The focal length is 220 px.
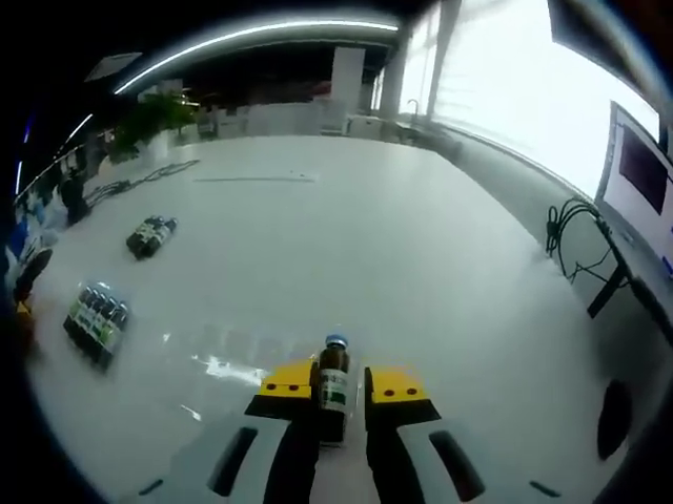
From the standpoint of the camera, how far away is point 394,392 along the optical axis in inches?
3.18

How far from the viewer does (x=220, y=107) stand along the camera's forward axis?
3.472 meters

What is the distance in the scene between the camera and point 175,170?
1.545 ft

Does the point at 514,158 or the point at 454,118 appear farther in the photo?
the point at 454,118

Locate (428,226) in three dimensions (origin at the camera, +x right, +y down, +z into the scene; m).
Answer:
(0.115, -0.046, 0.302)

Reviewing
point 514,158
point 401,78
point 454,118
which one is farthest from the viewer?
point 401,78

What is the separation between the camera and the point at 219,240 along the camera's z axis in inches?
9.18

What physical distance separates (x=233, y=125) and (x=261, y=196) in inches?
184.72

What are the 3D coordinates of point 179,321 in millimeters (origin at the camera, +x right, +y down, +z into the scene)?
(-144, 54, 144)

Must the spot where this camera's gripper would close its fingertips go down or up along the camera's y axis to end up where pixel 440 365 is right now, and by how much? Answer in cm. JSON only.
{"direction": "down", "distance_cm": 2.6}

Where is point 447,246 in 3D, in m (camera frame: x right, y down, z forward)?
(0.128, -0.015, 0.267)

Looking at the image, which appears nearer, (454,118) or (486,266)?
(486,266)

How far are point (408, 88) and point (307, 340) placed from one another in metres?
3.551

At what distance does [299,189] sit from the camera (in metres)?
0.362

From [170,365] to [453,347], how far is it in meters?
0.224

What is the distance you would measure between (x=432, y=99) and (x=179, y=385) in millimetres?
2457

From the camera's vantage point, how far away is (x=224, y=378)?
119 millimetres

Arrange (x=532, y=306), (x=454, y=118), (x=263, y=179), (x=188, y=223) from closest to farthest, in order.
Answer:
(x=532, y=306) → (x=188, y=223) → (x=263, y=179) → (x=454, y=118)

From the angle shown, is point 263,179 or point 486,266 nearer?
point 486,266

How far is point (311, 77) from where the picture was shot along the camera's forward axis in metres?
3.559

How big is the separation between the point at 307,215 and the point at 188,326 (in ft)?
0.662

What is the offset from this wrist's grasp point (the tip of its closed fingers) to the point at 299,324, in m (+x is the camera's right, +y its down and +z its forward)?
(-0.049, -0.004, 0.035)

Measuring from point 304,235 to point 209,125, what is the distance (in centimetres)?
536.0

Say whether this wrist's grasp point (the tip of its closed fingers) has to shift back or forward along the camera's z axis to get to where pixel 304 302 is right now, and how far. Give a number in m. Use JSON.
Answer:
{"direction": "forward", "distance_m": 0.052}

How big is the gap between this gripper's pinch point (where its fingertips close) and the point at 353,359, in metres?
0.024

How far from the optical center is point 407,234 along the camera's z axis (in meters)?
0.278

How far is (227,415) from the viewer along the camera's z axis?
0.100m
